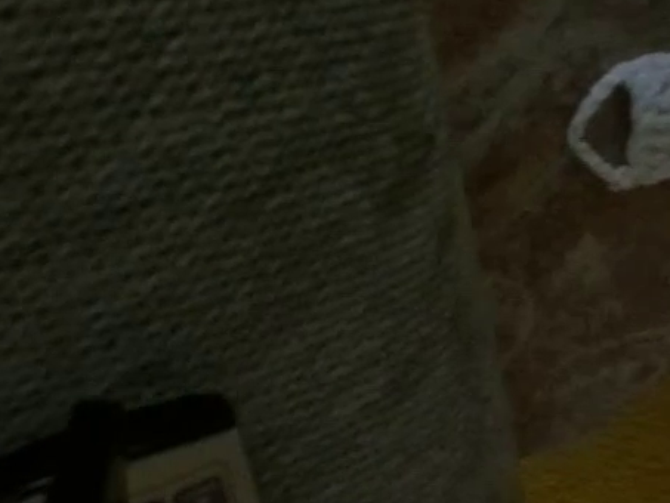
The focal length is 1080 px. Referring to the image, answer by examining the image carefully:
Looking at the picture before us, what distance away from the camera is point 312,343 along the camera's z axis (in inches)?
7.20

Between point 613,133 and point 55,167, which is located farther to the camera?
point 613,133

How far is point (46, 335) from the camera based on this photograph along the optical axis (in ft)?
0.516

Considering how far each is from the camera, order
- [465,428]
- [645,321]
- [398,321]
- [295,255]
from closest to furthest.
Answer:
[295,255]
[398,321]
[465,428]
[645,321]

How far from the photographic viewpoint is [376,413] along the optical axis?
20.0cm

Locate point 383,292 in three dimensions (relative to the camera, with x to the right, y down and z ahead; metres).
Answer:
(0.008, 0.007, 0.194)

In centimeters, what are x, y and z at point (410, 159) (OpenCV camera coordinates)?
(1.3, -1.6, 19.6)

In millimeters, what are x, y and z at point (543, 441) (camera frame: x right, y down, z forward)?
(79, 73, 423)

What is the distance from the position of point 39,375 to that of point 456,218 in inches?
3.78

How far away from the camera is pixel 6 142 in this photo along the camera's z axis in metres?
0.144

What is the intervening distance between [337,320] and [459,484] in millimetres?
62

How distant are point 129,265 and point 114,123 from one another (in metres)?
0.022

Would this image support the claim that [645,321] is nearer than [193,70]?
No

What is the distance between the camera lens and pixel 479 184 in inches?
13.90

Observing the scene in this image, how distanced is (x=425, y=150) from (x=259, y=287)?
4.7cm

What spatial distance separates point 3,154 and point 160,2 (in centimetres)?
2.9

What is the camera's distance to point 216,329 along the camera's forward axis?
17.0 cm

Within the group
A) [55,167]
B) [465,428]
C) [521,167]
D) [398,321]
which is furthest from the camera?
[521,167]

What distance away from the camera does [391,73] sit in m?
0.185

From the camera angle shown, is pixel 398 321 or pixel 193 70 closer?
pixel 193 70

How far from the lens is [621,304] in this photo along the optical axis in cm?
40.8

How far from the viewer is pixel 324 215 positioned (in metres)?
0.177

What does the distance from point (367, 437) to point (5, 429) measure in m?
0.068
